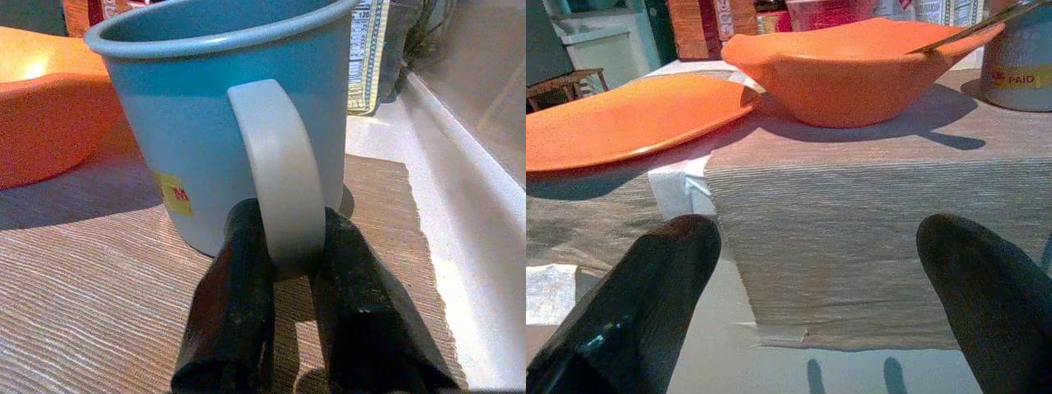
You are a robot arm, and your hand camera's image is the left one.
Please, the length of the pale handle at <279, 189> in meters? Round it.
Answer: 0.04
